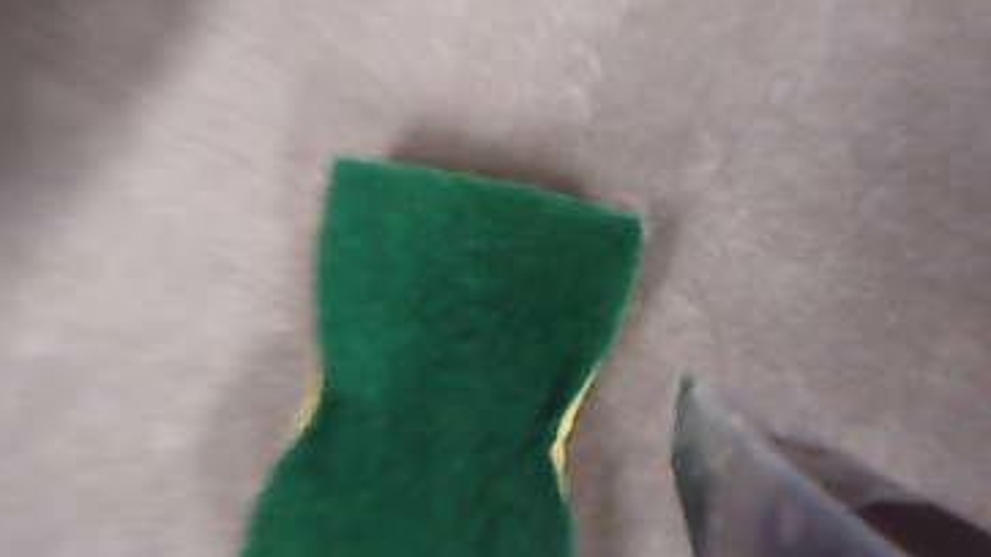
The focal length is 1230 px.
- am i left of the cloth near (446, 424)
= Yes.
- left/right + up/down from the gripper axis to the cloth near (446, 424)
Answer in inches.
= right by 1.0 / down by 2.6
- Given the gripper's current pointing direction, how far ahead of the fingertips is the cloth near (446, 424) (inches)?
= 3.9
